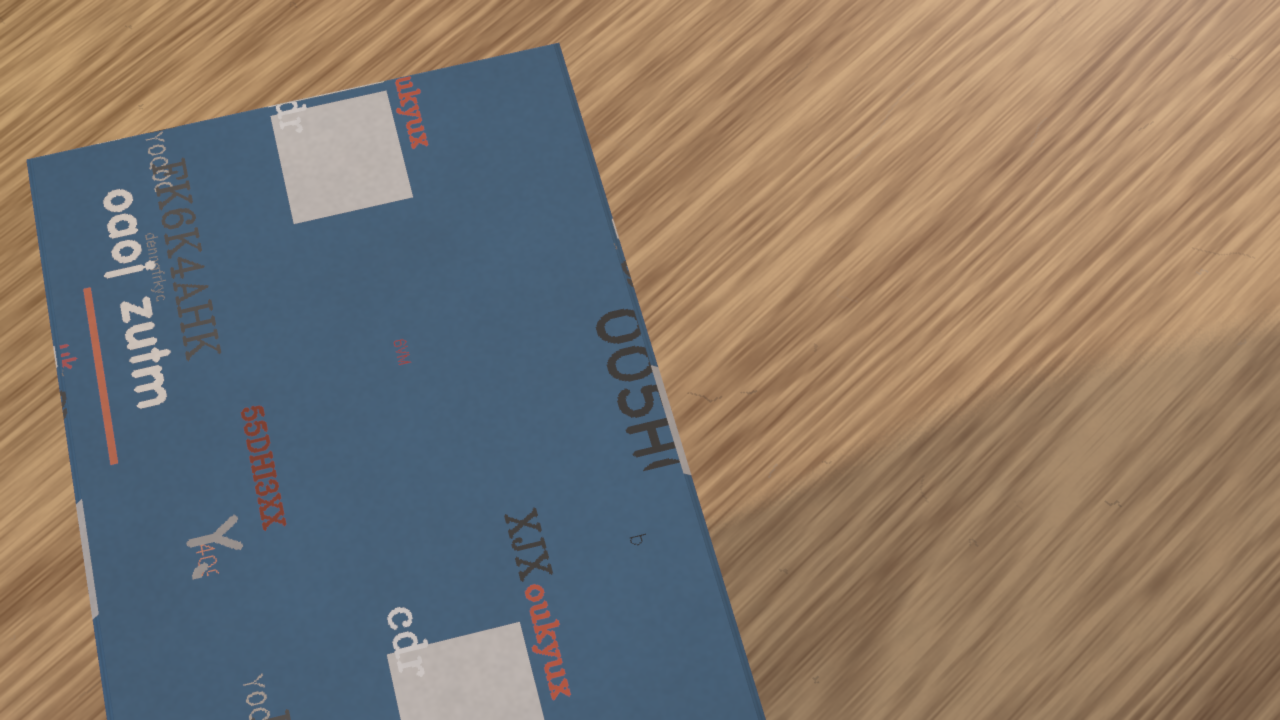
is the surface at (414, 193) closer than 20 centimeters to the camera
No.

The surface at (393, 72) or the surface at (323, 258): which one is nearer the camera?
The surface at (323, 258).

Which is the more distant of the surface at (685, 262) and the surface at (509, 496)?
The surface at (685, 262).

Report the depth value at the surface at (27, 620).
40.7 centimeters.

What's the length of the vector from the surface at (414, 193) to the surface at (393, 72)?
22.6 centimeters.

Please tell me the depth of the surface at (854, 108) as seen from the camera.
46.0 centimeters.

